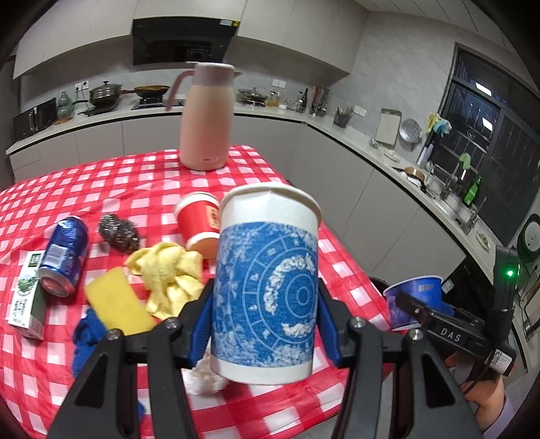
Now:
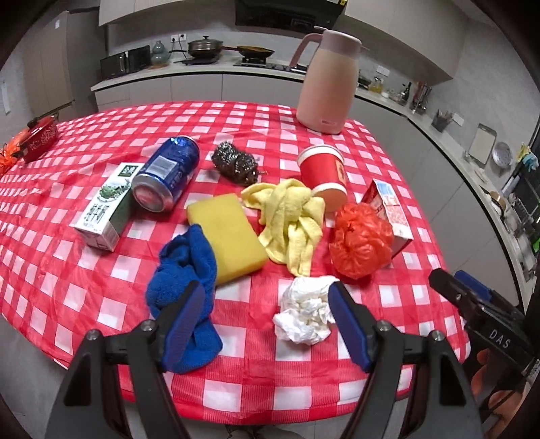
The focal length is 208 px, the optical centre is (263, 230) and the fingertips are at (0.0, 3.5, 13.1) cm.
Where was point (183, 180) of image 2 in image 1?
[76, 263]
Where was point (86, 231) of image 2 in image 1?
[17, 326]
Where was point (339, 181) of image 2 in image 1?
[210, 228]
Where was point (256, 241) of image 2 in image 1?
[142, 310]
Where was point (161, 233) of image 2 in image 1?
[73, 316]
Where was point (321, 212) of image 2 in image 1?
[195, 266]
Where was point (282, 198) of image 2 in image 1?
[154, 265]
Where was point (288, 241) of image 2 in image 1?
[170, 303]
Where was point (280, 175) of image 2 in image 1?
[163, 232]
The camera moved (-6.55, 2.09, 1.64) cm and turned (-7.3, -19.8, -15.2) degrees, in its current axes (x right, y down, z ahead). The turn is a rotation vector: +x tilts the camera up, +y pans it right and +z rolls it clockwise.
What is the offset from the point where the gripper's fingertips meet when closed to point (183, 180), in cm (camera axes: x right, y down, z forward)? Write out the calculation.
In image 1: (76, 263)
Lens distortion: large, but it mostly cancels out here
Corrected for the turn = (76, 263) rotated by (7.3, 19.8, 15.2) degrees = (179, 201)
Disparity in y = 201 - 180 = 21 px
Pixels from centre = 201 - 230 = -29 px
Depth = (focal length * move down - pixels from centre * move ahead) / disparity = (208 * 2.09 - (-29) * 1.64) / 21 = (434.72 - (-47.56)) / 21 = 482.28 / 21 = 23.0 cm
Right of the camera ~ -9.6 cm
Down from the camera ~ -6.0 cm
Offset = (right, down, depth) - fingertips = (-9.6, -6.0, 23.0) - (0.0, 3.5, 13.1) = (-9.6, -9.5, 9.9) cm
Is that point where the fingertips would close? no
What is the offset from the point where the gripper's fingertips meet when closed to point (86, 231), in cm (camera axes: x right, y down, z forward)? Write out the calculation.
In image 1: (17, 326)
Lens distortion: too large to triangulate
Depth ~ 16.9 cm
Right of the camera ~ -19.8 cm
Down from the camera ~ 0.1 cm
Offset = (right, down, depth) - fingertips = (-19.8, 0.1, 16.9) - (0.0, 3.5, 13.1) = (-19.8, -3.4, 3.8) cm
Is that point where the fingertips would close? no
